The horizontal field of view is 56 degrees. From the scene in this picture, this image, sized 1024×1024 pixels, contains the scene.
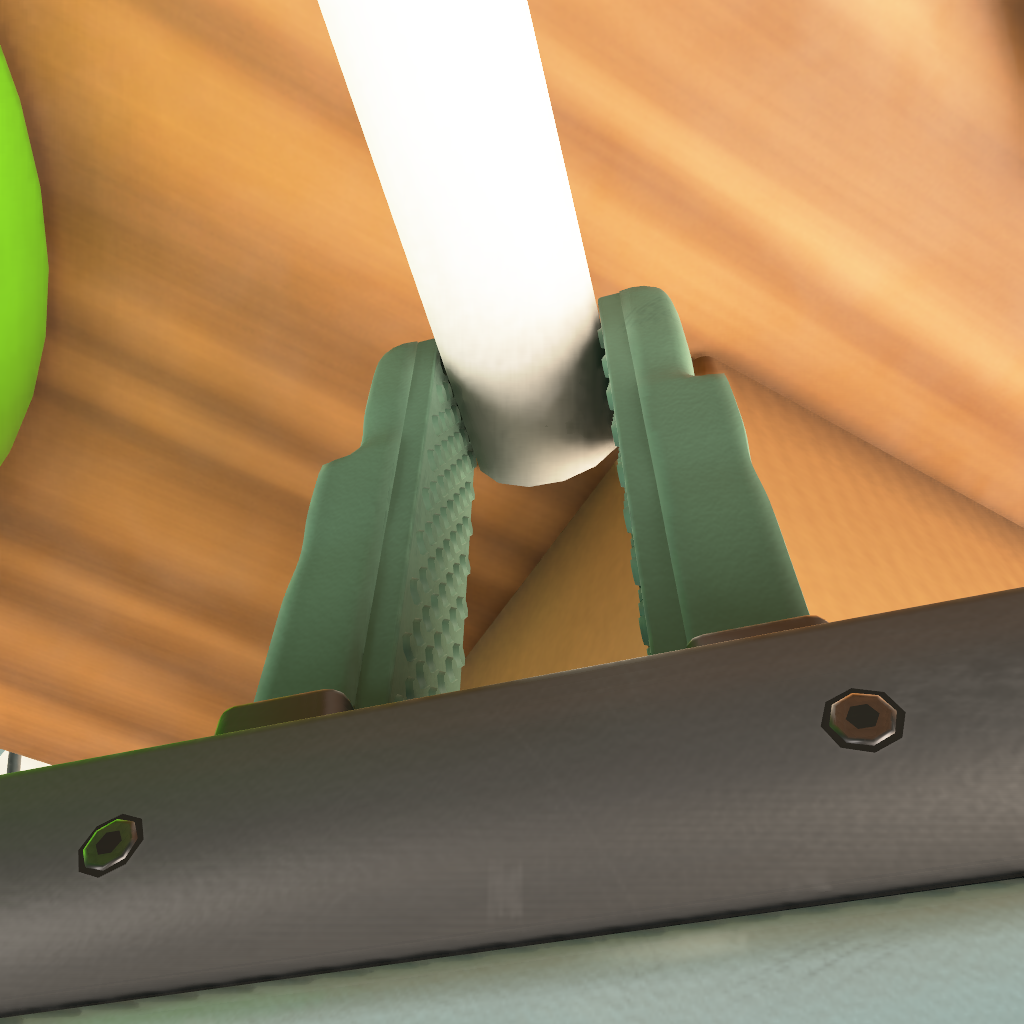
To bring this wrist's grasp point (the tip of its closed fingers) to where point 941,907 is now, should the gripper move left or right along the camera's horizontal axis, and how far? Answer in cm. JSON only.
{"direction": "right", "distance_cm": 1.8}

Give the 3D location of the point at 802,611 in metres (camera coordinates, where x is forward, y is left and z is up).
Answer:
(0.084, -0.025, -0.009)

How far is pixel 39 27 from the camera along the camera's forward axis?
0.286m

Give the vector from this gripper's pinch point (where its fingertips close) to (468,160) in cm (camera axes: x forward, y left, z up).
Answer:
(-3.6, 0.9, 2.0)

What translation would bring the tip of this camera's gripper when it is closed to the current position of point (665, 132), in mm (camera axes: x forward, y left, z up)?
(151, -45, 97)

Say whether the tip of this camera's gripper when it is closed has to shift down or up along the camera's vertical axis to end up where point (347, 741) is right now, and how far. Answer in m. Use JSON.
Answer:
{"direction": "down", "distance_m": 0.038}

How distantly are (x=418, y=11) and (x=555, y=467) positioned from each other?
0.063m

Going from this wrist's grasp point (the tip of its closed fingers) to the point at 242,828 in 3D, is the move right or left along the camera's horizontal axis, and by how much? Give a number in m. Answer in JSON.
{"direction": "left", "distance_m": 0.021}

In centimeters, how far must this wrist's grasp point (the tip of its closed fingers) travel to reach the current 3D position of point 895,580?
17.9

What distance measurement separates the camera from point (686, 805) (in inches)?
2.24

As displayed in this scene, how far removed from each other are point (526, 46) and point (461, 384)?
0.045 meters

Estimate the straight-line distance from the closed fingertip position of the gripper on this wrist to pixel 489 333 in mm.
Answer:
23

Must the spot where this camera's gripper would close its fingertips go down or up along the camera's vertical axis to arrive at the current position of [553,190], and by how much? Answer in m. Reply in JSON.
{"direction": "up", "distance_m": 0.019}

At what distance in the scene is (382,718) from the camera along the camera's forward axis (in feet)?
0.227

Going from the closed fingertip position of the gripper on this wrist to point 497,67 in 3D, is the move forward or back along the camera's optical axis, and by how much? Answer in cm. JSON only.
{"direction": "back", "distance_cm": 4.0}

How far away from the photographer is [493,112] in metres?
0.113

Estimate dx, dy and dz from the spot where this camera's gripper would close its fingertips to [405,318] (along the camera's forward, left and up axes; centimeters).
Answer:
(19.0, 4.1, 4.6)

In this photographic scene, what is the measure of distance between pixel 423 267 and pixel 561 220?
0.062 ft

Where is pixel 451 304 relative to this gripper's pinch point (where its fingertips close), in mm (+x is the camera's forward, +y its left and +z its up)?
(-23, 11, 6)

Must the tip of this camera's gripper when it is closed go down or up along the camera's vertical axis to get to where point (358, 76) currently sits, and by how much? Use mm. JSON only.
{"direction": "up", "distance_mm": 29}
